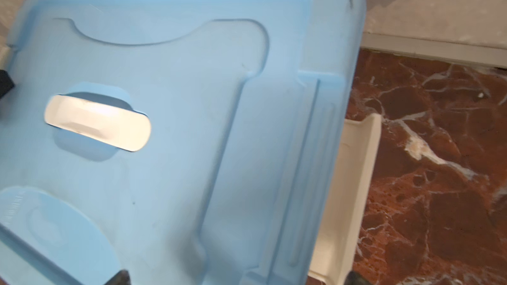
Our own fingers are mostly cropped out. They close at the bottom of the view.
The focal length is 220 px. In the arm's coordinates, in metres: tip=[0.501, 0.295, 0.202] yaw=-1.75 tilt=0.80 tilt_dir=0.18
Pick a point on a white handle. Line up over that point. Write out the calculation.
White handle: pixel (111, 124)
Spot straight below the gripper: (243, 272)
Gap right in the image ≈ -0.092 m
Gap up in the image ≈ 0.085 m
Image right, in the arm's axes = (cos(yaw), sin(yaw)) = (cos(-1.75), sin(-1.75)) = (-0.178, -0.984)
Image up, in the arm's axes = (-sin(yaw), cos(yaw)) = (0.984, -0.178)
Move = gap right * image right + gap up * image up = -0.092 * (-0.178, -0.984) + 0.085 * (0.984, -0.178) = (0.100, 0.075) m
Target = tip + move = (0.501, 0.295) + (0.100, 0.075) = (0.601, 0.370) m
Length of the move = sqrt(0.100^2 + 0.075^2) = 0.125 m
Lined up before the move (within 0.02 m)? 0.125 >= 0.02, so no
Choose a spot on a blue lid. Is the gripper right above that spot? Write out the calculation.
Blue lid: pixel (219, 49)
Spot straight below the gripper: (243, 272)
Gap right in the image ≈ -0.010 m
Gap up in the image ≈ 0.121 m
Image right, in the arm's axes = (cos(yaw), sin(yaw)) = (cos(-1.75), sin(-1.75)) = (-0.178, -0.984)
Image up, in the arm's axes = (-sin(yaw), cos(yaw)) = (0.984, -0.178)
Move = gap right * image right + gap up * image up = -0.010 * (-0.178, -0.984) + 0.121 * (0.984, -0.178) = (0.121, -0.012) m
Target = tip + move = (0.501, 0.295) + (0.121, -0.012) = (0.622, 0.283) m
Length of the move = sqrt(0.121^2 + (-0.012)^2) = 0.122 m
Lined up (within 0.02 m)? 0.122 >= 0.02, so no
